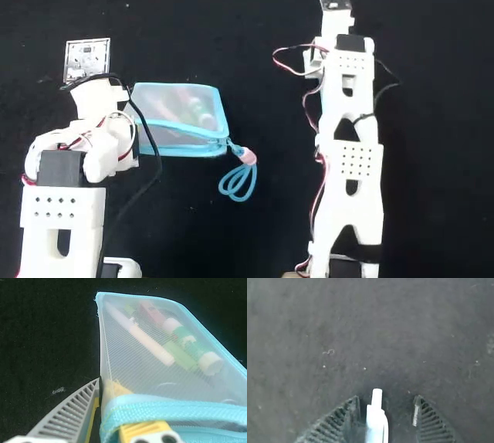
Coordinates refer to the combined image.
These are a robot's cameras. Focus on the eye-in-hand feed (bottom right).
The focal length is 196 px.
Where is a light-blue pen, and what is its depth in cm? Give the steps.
Location: (376, 430)
Opposite edges: (365, 435), (388, 437)
Apparent size = √((388 − 365)² + (437 − 435)²) = 23 px
True size ≈ 1.4 cm
Depth = focal length × true size / apparent size = 196 × 1.4 / 23 = 11.9 cm
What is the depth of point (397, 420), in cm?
12.2
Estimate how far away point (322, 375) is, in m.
0.12
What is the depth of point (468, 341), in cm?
11.6
